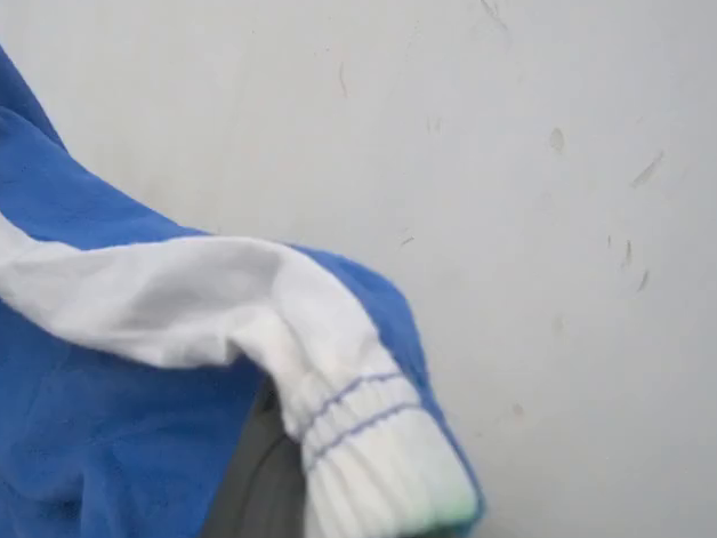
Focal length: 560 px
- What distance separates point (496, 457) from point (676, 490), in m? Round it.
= 0.14
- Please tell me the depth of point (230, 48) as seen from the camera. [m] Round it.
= 0.54
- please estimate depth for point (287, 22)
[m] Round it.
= 0.49
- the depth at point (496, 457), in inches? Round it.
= 19
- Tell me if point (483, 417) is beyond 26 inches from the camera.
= no
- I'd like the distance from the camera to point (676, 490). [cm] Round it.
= 41
